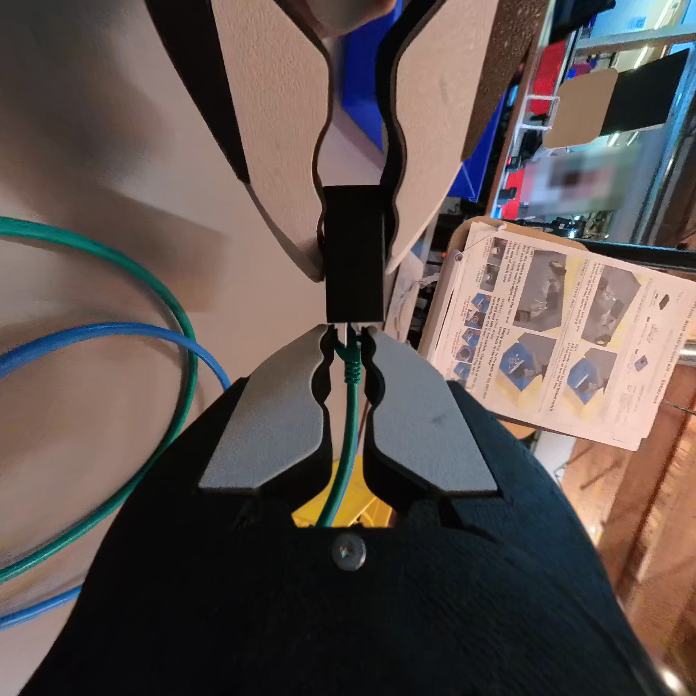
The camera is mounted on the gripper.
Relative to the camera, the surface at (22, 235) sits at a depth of 11.7 centimeters.
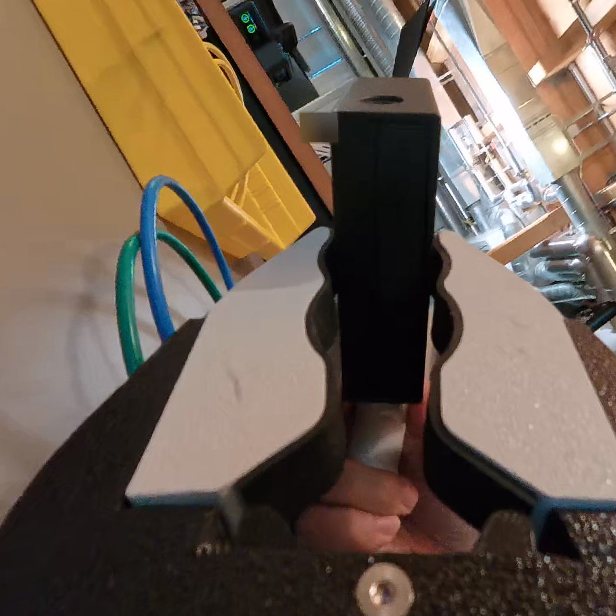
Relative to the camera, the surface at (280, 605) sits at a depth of 5.2 centimeters.
